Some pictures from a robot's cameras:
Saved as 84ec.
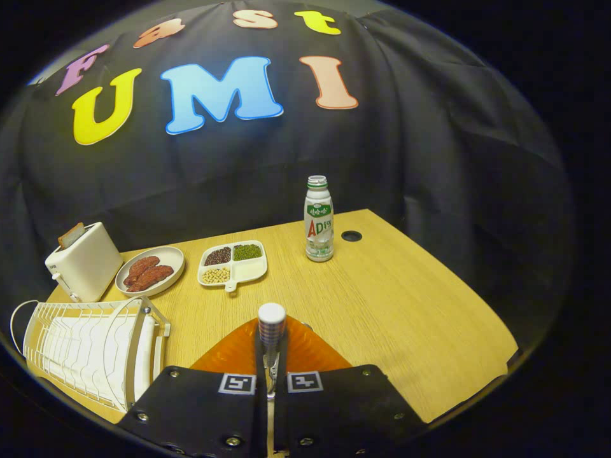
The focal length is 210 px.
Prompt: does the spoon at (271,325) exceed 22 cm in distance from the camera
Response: Nope.

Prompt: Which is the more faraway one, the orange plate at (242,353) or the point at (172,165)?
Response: The point at (172,165).

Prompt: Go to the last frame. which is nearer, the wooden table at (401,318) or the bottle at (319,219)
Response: The wooden table.

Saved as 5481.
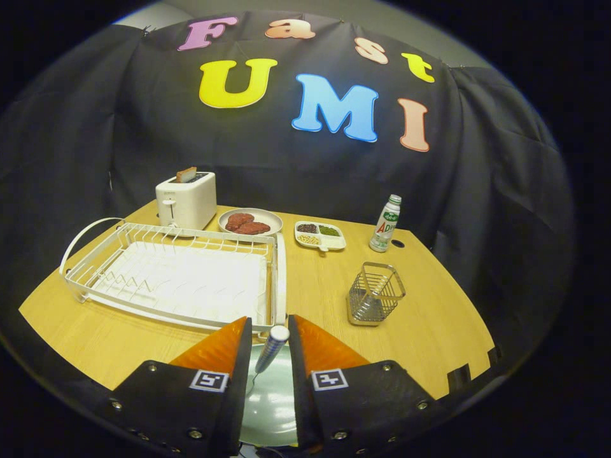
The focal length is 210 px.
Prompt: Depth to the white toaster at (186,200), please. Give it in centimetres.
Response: 44.8 cm.

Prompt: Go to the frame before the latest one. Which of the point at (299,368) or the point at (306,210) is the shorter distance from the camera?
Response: The point at (299,368).

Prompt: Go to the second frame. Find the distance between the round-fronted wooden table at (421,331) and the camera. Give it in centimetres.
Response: 32.2 cm.

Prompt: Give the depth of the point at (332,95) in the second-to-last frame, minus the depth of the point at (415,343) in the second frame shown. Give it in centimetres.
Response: 26.9 cm.

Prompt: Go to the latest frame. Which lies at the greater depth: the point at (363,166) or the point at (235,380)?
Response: The point at (363,166).

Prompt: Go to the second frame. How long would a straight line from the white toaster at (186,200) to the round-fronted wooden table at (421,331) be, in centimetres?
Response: 62.9 cm.

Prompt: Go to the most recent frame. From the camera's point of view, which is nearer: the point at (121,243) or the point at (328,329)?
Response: The point at (328,329).

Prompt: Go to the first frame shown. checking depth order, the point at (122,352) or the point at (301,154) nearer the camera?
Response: The point at (122,352).

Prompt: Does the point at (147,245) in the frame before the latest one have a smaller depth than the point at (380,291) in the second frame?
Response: Nope.

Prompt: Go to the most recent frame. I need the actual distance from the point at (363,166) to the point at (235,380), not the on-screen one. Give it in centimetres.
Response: 84.8 cm.

